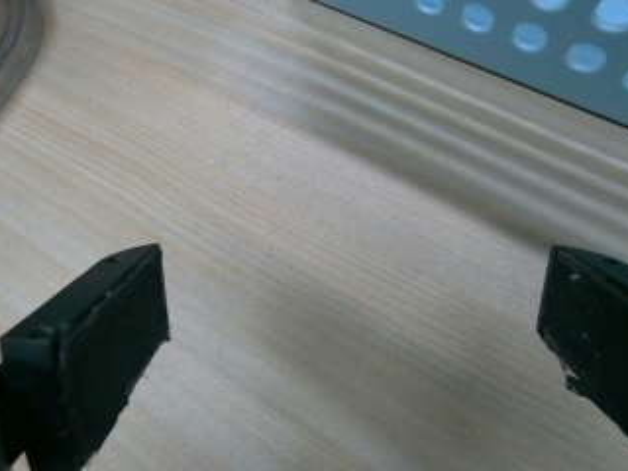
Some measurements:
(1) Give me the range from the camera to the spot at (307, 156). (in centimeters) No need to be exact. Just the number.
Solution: 14
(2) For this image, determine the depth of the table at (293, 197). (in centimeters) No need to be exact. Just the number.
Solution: 14
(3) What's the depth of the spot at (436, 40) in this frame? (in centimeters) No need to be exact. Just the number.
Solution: 14
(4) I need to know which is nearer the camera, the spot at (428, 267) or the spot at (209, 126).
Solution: spot at (428, 267)
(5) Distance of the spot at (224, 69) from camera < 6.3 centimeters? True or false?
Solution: False
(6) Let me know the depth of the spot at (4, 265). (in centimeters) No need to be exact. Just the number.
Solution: 15
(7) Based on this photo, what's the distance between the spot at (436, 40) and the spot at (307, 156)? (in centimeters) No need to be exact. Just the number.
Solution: 6
